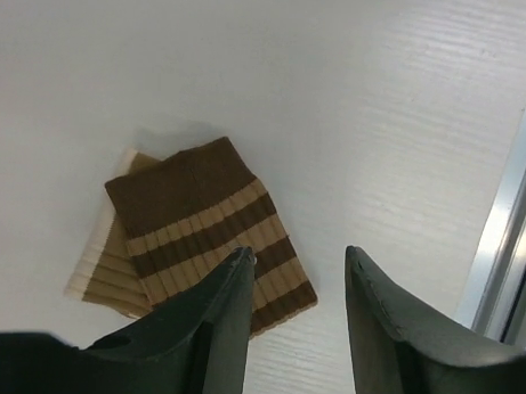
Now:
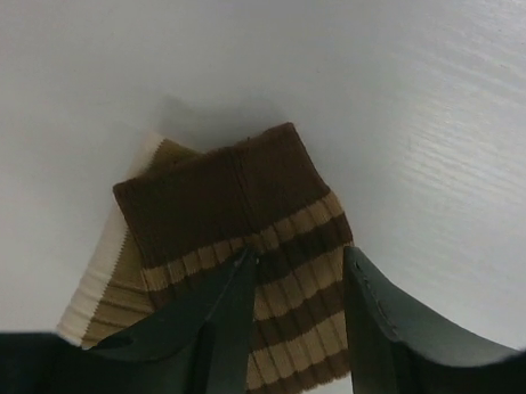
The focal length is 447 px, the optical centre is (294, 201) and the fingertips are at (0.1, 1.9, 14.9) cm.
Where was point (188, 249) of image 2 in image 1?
[160, 226]
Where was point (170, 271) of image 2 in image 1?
[147, 241]
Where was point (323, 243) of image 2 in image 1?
[255, 215]
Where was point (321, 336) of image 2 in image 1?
[262, 288]
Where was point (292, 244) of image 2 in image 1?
[233, 217]
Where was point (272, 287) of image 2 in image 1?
[222, 250]
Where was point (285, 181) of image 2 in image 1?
[223, 170]
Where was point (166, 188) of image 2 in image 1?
[141, 183]
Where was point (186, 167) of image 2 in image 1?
[155, 168]
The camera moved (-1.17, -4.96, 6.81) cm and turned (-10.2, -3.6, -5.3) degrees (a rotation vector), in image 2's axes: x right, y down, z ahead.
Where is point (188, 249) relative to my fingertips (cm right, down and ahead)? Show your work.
In image 1: (160, 226)
Lens distortion: small
Corrected for the turn = (160, 226) rotated by (10.2, 3.6, 5.3) degrees = (191, 135)
Parallax in y = 135 - 249 = -114 px
Pixels from centre = 135 - 201 = -66 px
Depth = (focal length × move down - pixels from centre × move ahead) / parallax = (447 × (-4.96) - (-66) × 6.81) / (-114) = (-2217.12 - (-449.46)) / (-114) = -1767.66 / (-114) = 15.5 cm
Right of the camera = (x - centre x) × depth / focal length = (188 - 294) × 15.5 / 447 = -3.7 cm
Down from the camera = (y - centre y) × depth / focal length = (249 - 201) × 15.5 / 447 = 1.7 cm
Offset = (right, down, depth) - fingertips = (-3.7, 1.7, 15.5) - (0.1, 1.9, 14.9) = (-3.8, -0.2, 0.6) cm
Is that point where the fingertips would close? maybe
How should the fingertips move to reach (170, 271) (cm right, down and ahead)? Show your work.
In image 1: (147, 241)
Lens distortion: small
Corrected for the turn = (147, 241) rotated by (10.2, 3.6, 5.3) degrees = (178, 149)
Parallax in y = 149 - 271 = -122 px
Pixels from centre = 149 - 201 = -52 px
Depth = (focal length × move down - pixels from centre × move ahead) / parallax = (447 × (-4.96) - (-52) × 6.81) / (-122) = (-2217.12 - (-354.12)) / (-122) = -1863 / (-122) = 15.3 cm
Right of the camera = (x - centre x) × depth / focal length = (170 - 294) × 15.3 / 447 = -4.2 cm
Down from the camera = (y - centre y) × depth / focal length = (271 - 201) × 15.3 / 447 = 2.4 cm
Offset = (right, down, depth) - fingertips = (-4.2, 2.4, 15.3) - (0.1, 1.9, 14.9) = (-4.3, 0.5, 0.4) cm
Is that point where the fingertips would close? maybe
